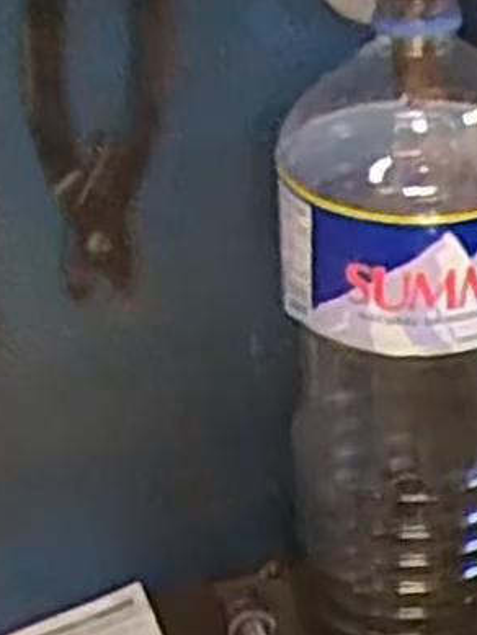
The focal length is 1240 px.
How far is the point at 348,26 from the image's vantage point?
513 millimetres

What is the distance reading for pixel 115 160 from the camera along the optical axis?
1.651 ft

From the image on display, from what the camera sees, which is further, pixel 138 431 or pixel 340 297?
pixel 138 431

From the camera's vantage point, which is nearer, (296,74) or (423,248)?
(423,248)

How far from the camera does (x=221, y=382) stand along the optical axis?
0.566 m

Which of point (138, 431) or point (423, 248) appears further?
point (138, 431)

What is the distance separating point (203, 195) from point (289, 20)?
77 millimetres

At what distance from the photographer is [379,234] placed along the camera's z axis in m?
0.451

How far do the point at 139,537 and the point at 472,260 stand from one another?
8.94 inches

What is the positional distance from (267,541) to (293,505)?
23 mm

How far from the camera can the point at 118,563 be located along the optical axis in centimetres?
59.9

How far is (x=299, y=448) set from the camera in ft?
1.941

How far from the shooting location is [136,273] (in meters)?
0.523

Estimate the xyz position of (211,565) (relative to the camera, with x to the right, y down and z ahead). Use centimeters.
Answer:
(-1.3, 12.4, 61.0)

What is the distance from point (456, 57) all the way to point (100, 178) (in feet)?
0.470

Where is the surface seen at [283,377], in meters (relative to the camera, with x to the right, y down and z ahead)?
(0.021, 0.028, 0.574)

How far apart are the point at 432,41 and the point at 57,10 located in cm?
13.7

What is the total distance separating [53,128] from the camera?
0.480 metres

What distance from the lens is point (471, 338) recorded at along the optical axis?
1.562ft

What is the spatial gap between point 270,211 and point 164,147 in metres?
0.054

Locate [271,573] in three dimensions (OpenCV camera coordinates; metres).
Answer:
(0.017, 0.130, 0.622)
